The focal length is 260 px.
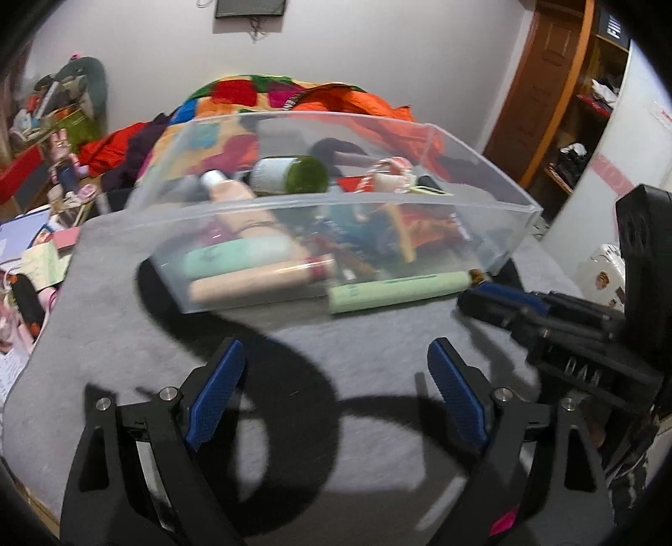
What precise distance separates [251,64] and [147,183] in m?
1.660

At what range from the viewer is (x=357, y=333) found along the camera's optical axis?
0.476 feet

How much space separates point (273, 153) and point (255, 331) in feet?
0.565

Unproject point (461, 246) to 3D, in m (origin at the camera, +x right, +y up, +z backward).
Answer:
(0.083, 0.016, -0.156)

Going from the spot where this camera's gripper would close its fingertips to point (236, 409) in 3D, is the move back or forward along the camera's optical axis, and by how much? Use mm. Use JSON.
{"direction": "back", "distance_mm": 27}

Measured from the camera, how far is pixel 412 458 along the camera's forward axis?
0.317 ft

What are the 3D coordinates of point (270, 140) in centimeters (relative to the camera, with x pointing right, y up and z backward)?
(-6.2, 12.2, -21.4)

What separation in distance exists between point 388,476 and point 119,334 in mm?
168

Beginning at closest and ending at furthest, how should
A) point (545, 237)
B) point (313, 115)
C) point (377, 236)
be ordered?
point (377, 236) → point (313, 115) → point (545, 237)

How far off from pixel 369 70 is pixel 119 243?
1.837m

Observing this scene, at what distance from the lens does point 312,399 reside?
4.52 inches

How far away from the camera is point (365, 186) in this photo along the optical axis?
20.4 centimetres

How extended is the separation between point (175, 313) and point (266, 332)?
0.195 feet

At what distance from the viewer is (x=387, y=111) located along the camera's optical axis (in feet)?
1.506

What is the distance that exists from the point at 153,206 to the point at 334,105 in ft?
1.683

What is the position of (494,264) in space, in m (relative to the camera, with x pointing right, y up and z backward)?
(0.136, 0.006, -0.193)

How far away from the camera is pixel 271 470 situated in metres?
0.086

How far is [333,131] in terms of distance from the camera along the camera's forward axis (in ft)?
0.736

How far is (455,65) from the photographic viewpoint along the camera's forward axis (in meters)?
1.350

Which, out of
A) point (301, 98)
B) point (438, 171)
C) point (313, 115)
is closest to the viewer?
point (313, 115)

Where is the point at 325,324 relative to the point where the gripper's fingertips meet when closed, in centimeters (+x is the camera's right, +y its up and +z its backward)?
(-0.6, 0.4, -1.5)

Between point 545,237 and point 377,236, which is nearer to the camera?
point 377,236

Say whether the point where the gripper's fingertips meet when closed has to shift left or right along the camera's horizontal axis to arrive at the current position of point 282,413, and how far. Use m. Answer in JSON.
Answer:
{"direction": "left", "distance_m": 0.025}

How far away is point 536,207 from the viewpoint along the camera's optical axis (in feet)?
0.487

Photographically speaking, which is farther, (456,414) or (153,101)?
(153,101)

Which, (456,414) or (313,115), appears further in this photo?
(313,115)

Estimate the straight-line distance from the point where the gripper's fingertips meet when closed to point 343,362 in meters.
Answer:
0.014
